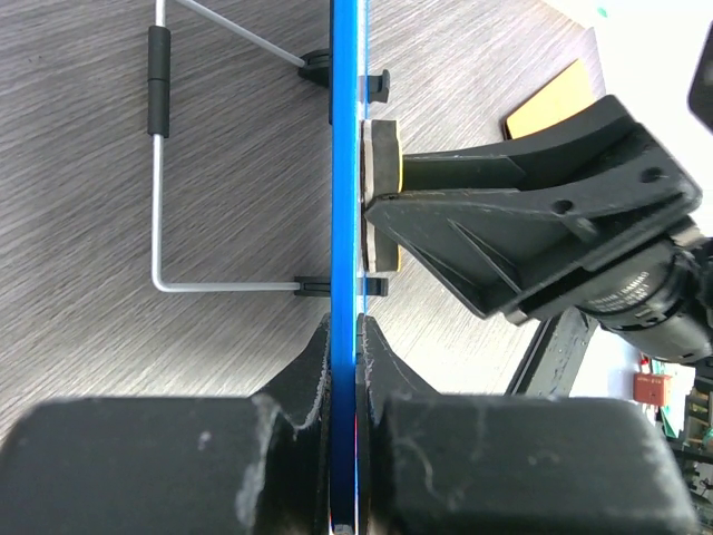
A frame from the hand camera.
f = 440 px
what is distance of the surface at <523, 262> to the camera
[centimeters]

20.6 cm

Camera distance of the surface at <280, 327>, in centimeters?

28.8 cm

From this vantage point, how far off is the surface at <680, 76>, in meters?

0.745 m

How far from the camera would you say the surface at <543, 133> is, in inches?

8.4 in

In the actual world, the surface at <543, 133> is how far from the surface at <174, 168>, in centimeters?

19.4 cm

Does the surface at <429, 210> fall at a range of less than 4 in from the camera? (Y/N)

N

